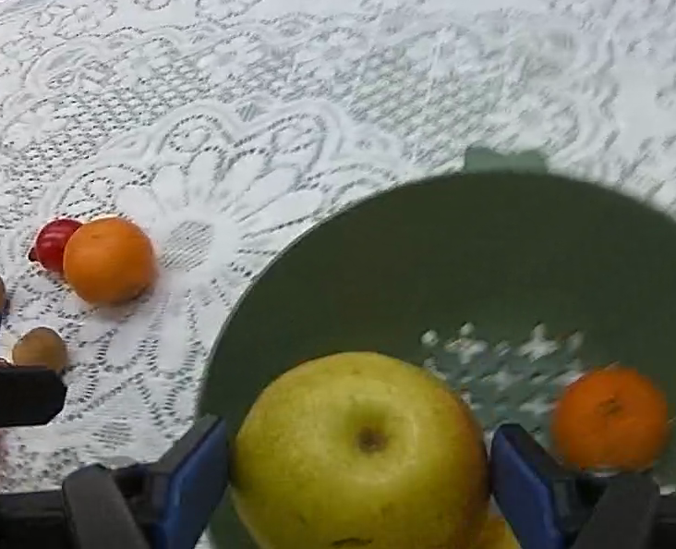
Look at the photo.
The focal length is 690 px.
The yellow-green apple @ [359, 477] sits 12.5 cm from the camera.
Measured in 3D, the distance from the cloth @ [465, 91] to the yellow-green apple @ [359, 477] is 34.1 cm.
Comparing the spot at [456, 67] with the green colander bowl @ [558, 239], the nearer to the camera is the green colander bowl @ [558, 239].
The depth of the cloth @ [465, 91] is 42.1 cm.
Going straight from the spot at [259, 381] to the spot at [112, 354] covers 12.7 cm.
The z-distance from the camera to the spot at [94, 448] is 30.7 cm.
